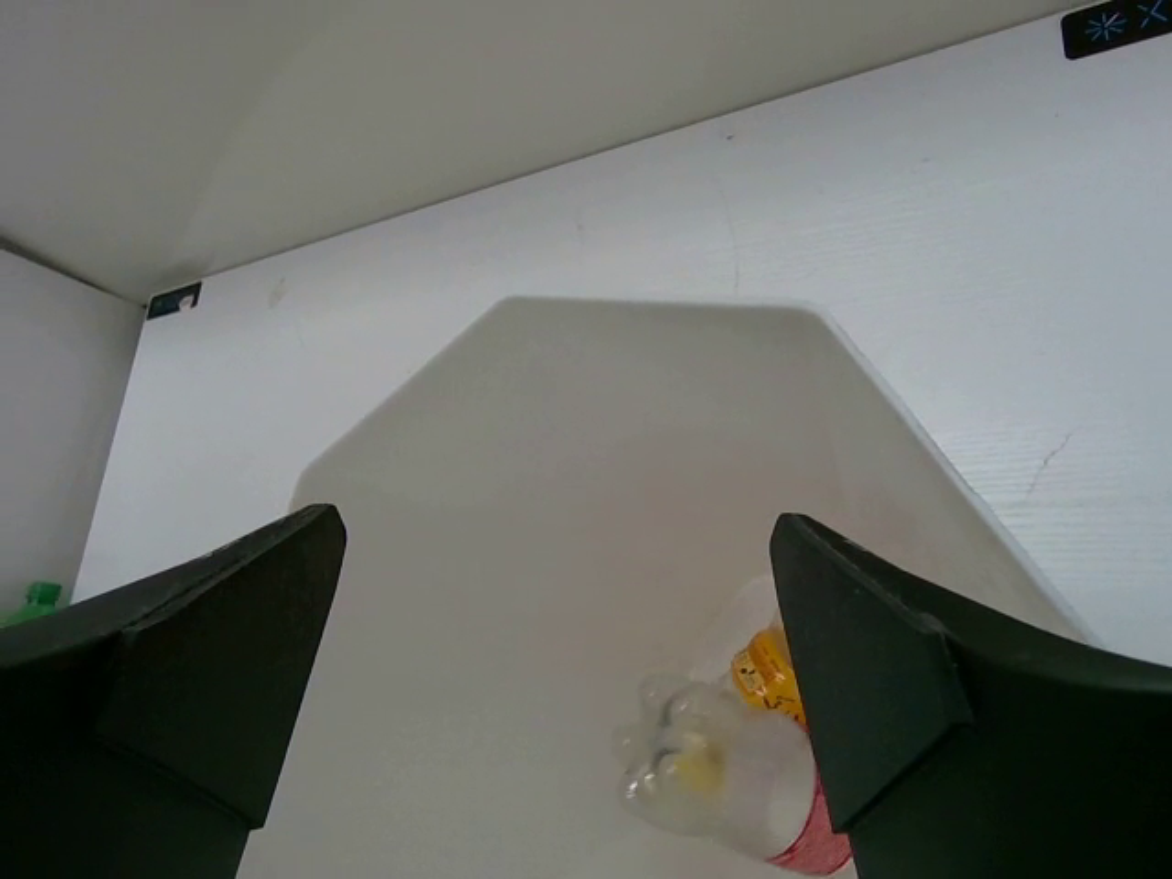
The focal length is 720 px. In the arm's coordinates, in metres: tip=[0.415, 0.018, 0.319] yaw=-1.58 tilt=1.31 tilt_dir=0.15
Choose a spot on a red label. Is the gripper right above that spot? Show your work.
Red label: pixel (813, 845)
Going straight down, the gripper lands at: (851, 658)
Offset right in the picture: about -0.029 m
Offset up in the picture: about -0.093 m
Picture right, in the arm's axes = (cos(yaw), sin(yaw)) = (cos(-1.58), sin(-1.58)) = (-0.009, -1.000)
Picture up, in the arm's axes = (-sin(yaw), cos(yaw)) = (1.000, -0.009)
Move = offset right * picture right + offset up * picture up = -0.029 * (-0.009, -1.000) + (-0.093) * (1.000, -0.009) = (-0.093, 0.030) m
New position = tip + move = (0.415, 0.018) + (-0.093, 0.030) = (0.322, 0.048) m
Length of the move = sqrt((-0.093)^2 + 0.030^2) = 0.098 m
Lined up (within 0.02 m)? 0.098 >= 0.02, so no
